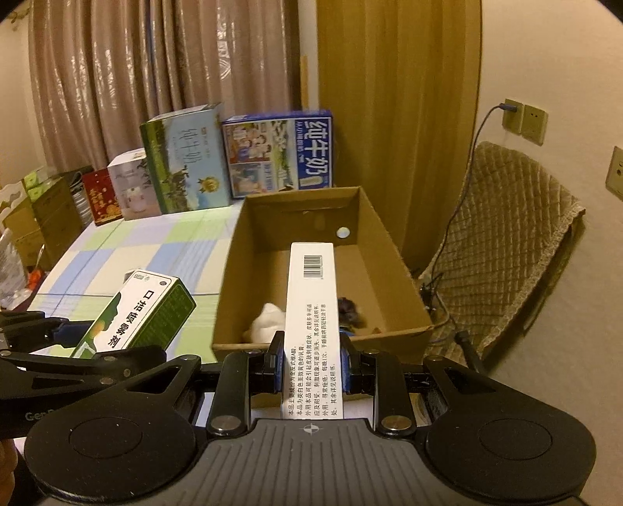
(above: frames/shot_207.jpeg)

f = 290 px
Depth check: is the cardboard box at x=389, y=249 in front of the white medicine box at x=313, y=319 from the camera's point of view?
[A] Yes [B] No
[B] No
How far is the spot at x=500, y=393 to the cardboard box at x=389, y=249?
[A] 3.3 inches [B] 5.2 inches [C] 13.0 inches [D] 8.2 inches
[C] 13.0 inches
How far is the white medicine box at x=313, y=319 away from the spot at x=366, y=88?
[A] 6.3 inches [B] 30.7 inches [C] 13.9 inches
[B] 30.7 inches
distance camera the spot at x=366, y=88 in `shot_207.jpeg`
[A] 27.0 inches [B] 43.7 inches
[A] 27.0 inches
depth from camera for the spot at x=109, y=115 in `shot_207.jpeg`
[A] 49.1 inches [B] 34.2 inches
[A] 49.1 inches
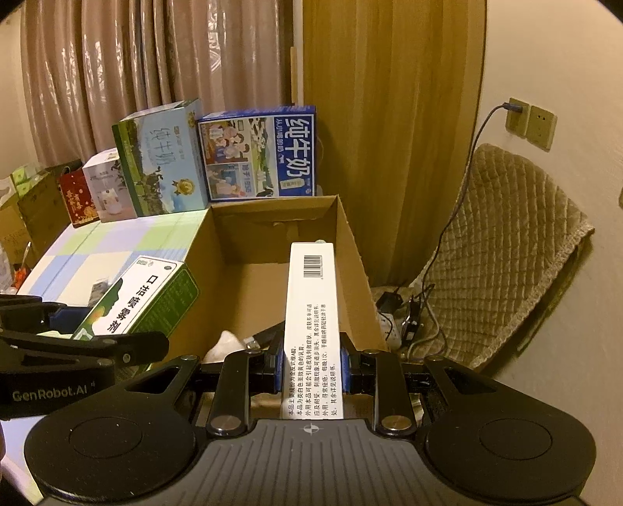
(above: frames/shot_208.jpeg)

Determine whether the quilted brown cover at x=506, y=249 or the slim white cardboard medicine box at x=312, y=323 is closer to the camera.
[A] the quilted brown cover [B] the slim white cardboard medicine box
[B] the slim white cardboard medicine box
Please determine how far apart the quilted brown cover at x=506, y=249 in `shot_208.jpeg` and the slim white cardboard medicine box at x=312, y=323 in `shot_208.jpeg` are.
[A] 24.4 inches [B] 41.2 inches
[A] 24.4 inches
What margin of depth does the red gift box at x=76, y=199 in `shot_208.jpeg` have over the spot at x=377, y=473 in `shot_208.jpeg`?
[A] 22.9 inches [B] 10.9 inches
[A] 22.9 inches
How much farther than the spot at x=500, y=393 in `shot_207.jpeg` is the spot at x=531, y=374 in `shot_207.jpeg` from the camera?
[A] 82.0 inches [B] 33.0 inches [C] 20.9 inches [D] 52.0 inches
[C] 20.9 inches
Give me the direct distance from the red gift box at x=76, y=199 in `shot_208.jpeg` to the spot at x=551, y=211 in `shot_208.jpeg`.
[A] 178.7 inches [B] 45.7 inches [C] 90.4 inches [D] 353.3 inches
[B] 45.7 inches
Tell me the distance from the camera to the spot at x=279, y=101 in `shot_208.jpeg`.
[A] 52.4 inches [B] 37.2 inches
[A] 52.4 inches
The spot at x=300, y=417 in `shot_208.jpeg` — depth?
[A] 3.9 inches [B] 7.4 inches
[A] 3.9 inches
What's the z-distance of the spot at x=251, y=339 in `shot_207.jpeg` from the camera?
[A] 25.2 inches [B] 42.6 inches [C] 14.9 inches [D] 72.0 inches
[C] 14.9 inches
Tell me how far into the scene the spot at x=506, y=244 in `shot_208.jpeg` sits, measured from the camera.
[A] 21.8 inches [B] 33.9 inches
[A] 21.8 inches
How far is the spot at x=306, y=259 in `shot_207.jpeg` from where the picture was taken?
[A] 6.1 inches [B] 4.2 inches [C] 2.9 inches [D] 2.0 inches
[A] 6.1 inches
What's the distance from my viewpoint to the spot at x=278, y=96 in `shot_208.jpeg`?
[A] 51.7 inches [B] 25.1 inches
[A] 51.7 inches
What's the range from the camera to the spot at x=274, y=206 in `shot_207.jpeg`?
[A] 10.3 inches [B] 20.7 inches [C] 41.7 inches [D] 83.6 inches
[B] 20.7 inches
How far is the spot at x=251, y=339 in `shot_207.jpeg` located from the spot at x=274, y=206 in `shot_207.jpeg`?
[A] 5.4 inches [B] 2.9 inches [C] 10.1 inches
[C] 10.1 inches
